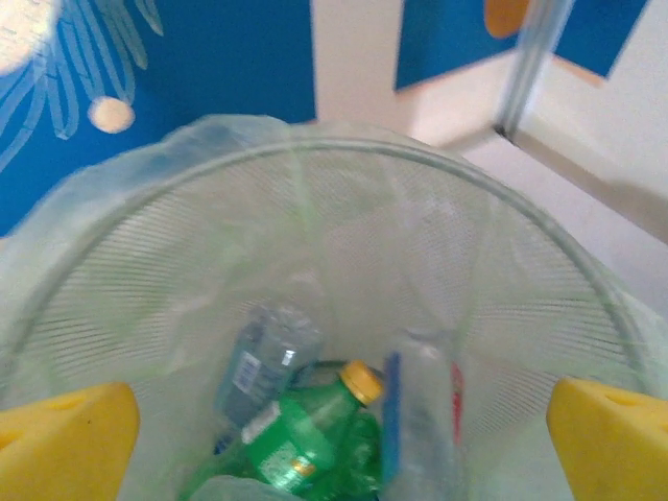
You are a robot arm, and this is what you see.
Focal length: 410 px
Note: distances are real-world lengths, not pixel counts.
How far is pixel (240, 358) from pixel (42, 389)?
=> My estimate is 15 cm.
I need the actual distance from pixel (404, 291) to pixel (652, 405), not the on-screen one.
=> 23 cm
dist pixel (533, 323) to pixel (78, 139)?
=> Roughly 42 cm in a straight line.
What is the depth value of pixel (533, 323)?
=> Roughly 21 cm.
